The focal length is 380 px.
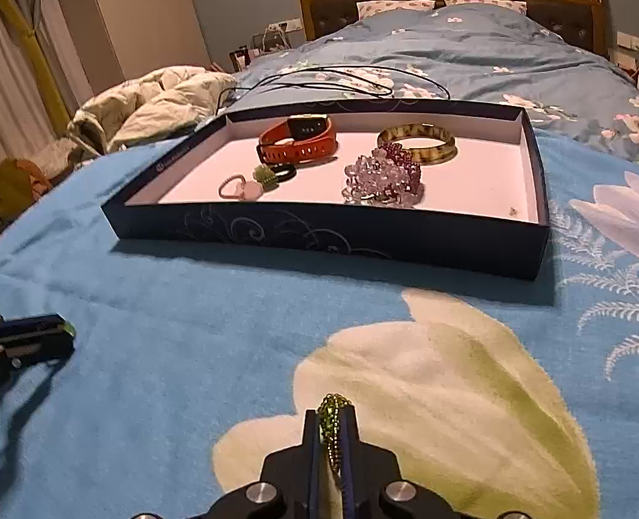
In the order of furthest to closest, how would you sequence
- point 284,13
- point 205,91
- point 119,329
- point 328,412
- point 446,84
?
1. point 284,13
2. point 205,91
3. point 446,84
4. point 119,329
5. point 328,412

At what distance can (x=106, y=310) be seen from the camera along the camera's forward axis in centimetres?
20.6

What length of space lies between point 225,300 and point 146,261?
8.8cm

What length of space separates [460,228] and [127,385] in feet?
0.560

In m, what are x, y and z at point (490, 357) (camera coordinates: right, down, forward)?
(0.067, 0.036, 0.131)

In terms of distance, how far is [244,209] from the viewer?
20.3 cm

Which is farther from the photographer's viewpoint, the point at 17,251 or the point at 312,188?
the point at 17,251

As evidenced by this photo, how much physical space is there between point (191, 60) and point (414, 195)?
298.2cm

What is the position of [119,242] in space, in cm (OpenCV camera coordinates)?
(-15.9, -2.0, 27.1)

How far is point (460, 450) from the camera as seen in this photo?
0.105 m

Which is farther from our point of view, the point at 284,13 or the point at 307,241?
the point at 284,13

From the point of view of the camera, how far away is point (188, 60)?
250.6cm

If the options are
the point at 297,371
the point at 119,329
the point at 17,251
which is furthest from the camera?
the point at 17,251

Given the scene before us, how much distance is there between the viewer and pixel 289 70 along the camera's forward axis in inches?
32.13

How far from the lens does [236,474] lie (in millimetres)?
114

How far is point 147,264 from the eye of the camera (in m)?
0.234

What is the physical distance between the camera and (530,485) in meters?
0.089

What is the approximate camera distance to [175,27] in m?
2.301

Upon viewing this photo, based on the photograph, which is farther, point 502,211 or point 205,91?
point 205,91

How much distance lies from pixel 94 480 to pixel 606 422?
0.679ft

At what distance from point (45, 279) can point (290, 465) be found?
0.294 metres

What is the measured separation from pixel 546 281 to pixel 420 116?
20.2 centimetres

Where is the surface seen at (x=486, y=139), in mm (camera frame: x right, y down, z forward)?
(139, -107, 285)
